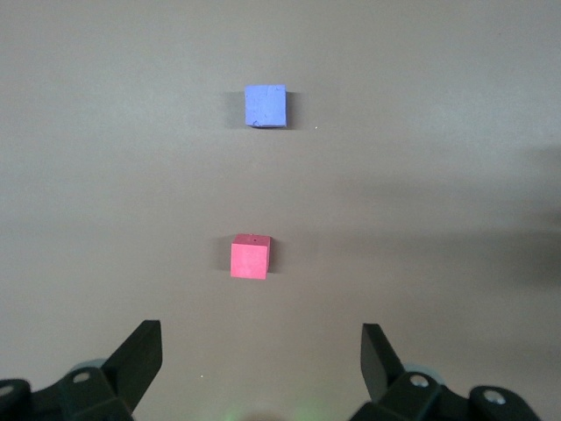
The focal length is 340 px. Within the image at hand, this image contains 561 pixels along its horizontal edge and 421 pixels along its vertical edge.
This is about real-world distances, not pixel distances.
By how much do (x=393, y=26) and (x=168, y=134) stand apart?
0.408 meters

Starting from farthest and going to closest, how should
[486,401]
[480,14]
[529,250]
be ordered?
[529,250] > [480,14] > [486,401]

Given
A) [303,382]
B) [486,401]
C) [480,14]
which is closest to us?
[486,401]

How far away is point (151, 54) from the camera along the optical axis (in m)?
0.558

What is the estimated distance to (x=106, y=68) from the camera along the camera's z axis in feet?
1.854

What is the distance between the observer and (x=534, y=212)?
0.586 metres

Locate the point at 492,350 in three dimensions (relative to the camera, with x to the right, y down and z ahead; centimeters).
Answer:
(39.8, 25.9, 64.1)

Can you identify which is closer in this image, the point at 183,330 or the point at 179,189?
the point at 179,189

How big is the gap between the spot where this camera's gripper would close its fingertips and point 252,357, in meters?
0.548

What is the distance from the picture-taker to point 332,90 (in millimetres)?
559

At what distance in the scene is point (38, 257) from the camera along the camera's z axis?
63.9 cm

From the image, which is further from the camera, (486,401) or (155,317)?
(155,317)

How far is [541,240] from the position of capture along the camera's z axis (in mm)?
595

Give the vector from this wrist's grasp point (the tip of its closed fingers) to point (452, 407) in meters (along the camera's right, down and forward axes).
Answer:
(0.061, -0.005, -0.064)

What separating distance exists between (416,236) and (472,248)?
102mm

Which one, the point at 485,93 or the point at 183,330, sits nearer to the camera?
the point at 485,93

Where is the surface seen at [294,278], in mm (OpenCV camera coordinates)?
(20, 118, 628)

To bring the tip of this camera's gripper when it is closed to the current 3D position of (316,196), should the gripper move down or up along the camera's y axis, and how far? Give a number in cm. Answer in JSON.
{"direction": "up", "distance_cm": 9.4}

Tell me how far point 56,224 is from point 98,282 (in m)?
0.132

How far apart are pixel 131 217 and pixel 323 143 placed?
36.8cm

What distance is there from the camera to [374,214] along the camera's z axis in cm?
59.8

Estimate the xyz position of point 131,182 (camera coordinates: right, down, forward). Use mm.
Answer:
(-270, -56, 603)

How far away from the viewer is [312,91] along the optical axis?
0.560 m

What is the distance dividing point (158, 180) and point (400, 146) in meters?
0.423

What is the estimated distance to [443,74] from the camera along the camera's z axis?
1.794 ft

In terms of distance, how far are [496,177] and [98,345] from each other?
31.79 inches

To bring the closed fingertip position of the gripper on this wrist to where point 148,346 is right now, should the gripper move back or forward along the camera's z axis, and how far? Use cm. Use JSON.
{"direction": "back", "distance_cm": 2.6}
